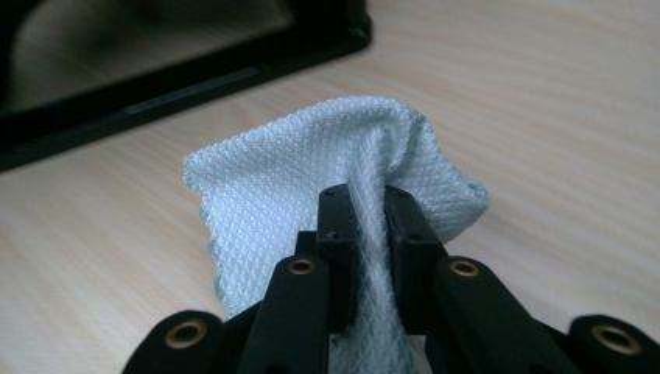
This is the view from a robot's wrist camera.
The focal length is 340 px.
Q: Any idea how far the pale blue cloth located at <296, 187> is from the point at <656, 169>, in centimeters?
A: Around 16.5 centimeters.
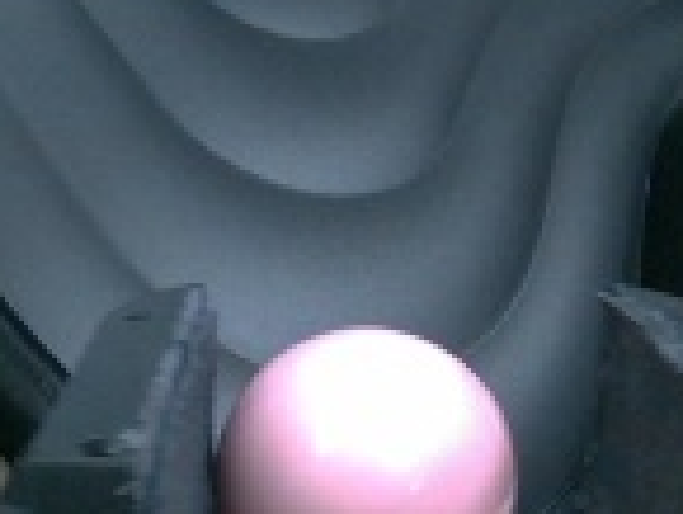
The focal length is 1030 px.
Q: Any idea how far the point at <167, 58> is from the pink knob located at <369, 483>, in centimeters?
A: Around 8.4 centimeters.
